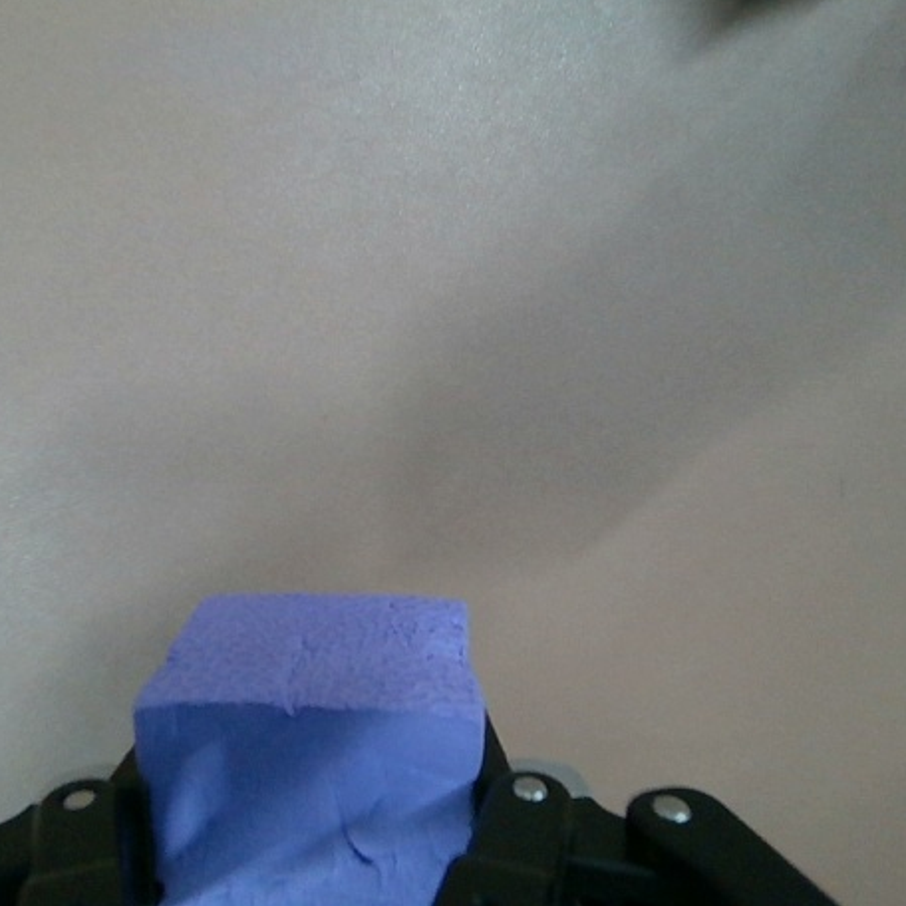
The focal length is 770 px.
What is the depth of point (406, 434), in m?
0.267
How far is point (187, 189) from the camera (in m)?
0.249
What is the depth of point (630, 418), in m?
0.270
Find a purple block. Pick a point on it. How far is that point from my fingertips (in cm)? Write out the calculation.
Where the fingertips would meet: pixel (325, 714), depth: about 16.4 cm
Purple block: pixel (306, 728), depth: about 11.1 cm
Forward = object depth - fingertip depth = 11.1 - 16.4 = -5.3 cm
Right of the fingertips: about 0.1 cm
Down from the fingertips: about -1.7 cm
Straight-line distance = sqrt(forward^2 + right^2 + down^2) = sqrt((-5.3)^2 + 0.1^2 + (-1.7)^2) = 5.6 cm
